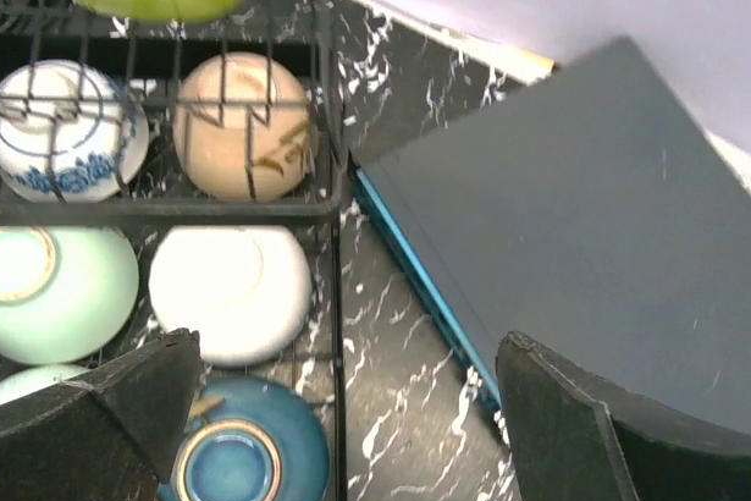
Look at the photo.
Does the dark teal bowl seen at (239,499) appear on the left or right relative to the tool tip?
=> Left for the dark teal bowl seen at (239,499).
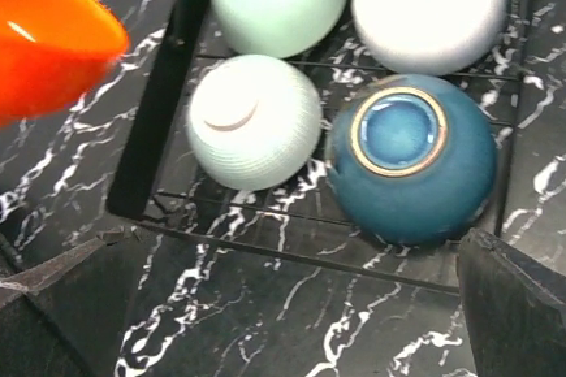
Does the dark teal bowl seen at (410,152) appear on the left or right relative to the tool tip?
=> Right for the dark teal bowl seen at (410,152).
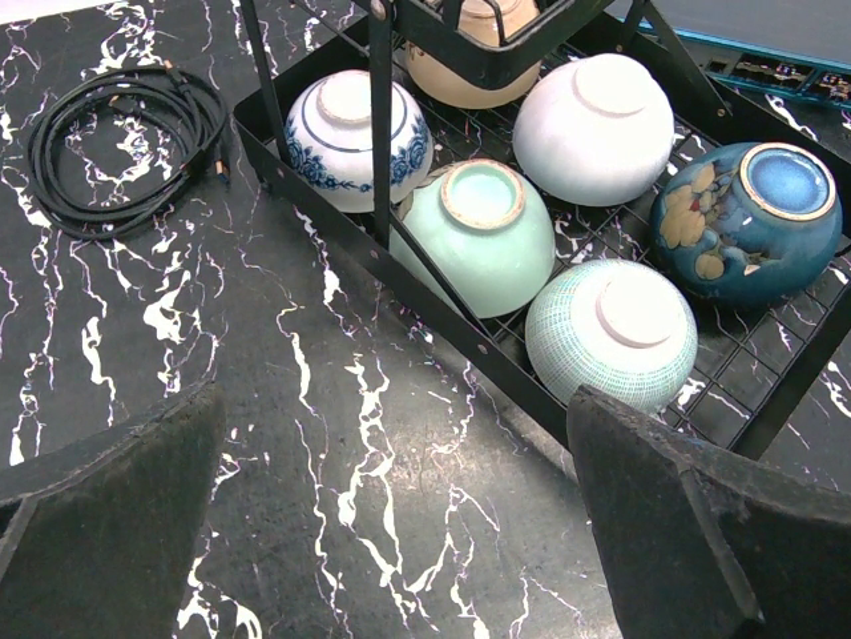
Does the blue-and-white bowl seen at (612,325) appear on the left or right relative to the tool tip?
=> Right for the blue-and-white bowl seen at (612,325).
